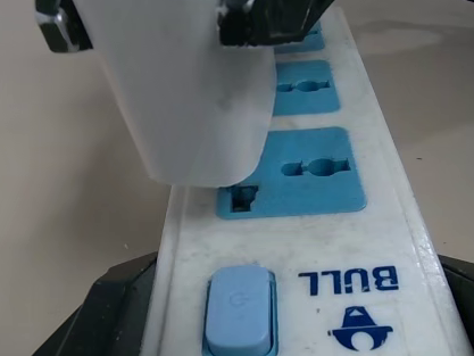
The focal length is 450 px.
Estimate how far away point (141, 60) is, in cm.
6.3
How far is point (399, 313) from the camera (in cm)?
7.6
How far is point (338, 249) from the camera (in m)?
0.088
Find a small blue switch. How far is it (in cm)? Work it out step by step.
Location: (241, 309)
Edges: (206, 314), (273, 314)
Span in pixels = 273 - 206 = 67 px
Actual span ≈ 1.1 cm
Distance from the camera = focal length · actual span / span in pixels = 450 · 1.1 / 67 = 7.4 cm
